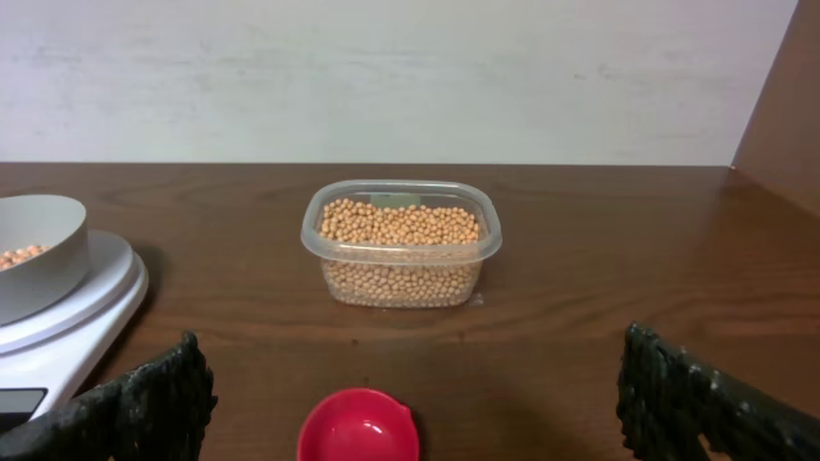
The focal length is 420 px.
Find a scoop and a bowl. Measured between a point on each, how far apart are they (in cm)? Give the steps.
Scoop: at (356, 428), depth ≈ 23.9 cm
Bowl: at (41, 218), depth ≈ 32.2 cm
Gap in the image plane ≈ 28.5 cm
Depth gap = 32.2 - 23.9 = 8.3 cm
Distance = √(gap in the image plane² + depth gap²) = √(28.5² + 8.3²) = 29.7 cm
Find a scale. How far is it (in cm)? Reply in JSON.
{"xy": [55, 343], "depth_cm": 27.3}
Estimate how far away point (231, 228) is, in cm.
44.8
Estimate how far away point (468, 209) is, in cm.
38.5
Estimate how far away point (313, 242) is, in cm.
31.3
